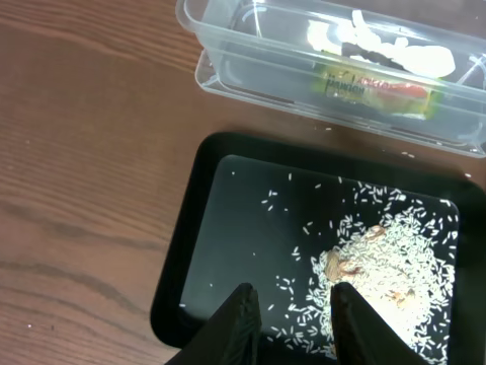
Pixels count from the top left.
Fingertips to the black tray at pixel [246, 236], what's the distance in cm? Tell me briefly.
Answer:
The black tray lies roughly 22.7 cm from the fingertips.
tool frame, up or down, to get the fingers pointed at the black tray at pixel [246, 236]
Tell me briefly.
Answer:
Go down.
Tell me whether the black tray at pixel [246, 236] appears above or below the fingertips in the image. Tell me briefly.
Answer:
The black tray at pixel [246, 236] appears above the fingertips in the image.
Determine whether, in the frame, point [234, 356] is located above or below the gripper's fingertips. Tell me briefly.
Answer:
Point [234, 356] appears below the gripper's fingertips in the frame.
